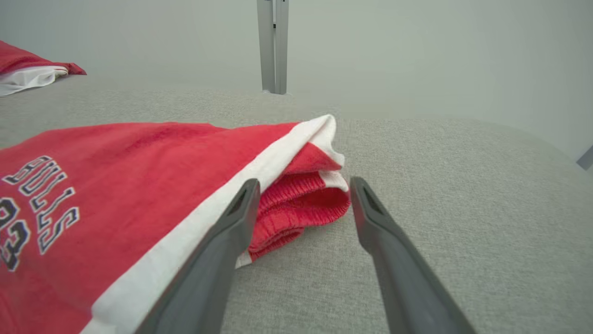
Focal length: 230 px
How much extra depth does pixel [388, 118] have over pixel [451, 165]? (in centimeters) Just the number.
8.2
